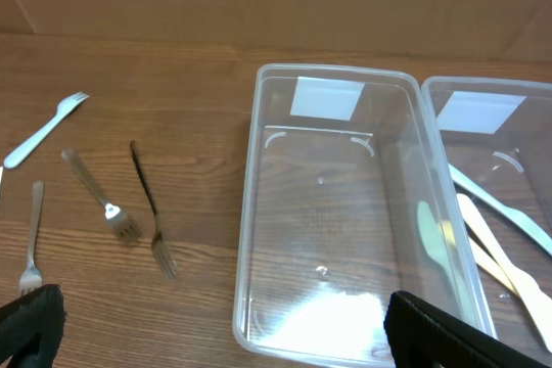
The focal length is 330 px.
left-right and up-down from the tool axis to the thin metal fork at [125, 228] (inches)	left by 4.7, then down by 5.7
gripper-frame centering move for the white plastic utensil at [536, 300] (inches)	right by 12.4, then down by 7.1
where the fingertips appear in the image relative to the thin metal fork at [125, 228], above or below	below
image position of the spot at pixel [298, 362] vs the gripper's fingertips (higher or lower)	lower
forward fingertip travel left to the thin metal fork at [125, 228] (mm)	258
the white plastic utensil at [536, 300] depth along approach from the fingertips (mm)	179
